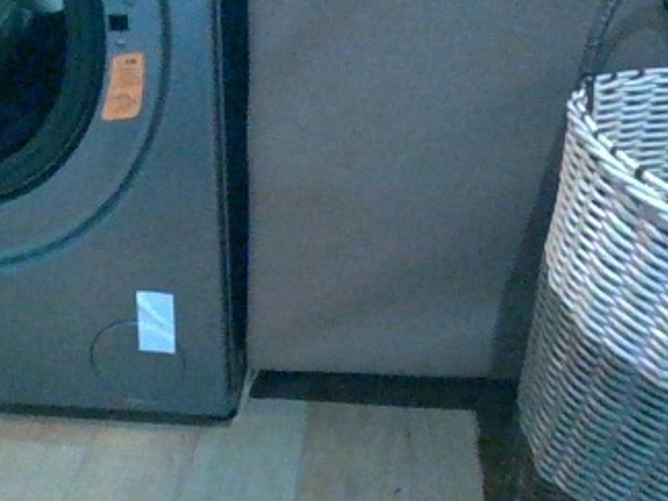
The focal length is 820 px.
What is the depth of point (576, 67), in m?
0.73
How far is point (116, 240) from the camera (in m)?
0.88
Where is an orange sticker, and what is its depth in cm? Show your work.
Position in the image: (124, 93)
Edge pixels: (123, 54), (123, 118)
Size in the image = 118 − 54 = 64 px
Physical size ≈ 6.0 cm
Distance = focal length × physical size / size in the image = 820 × 6.0 / 64 = 76.9 cm
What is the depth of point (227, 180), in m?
0.85
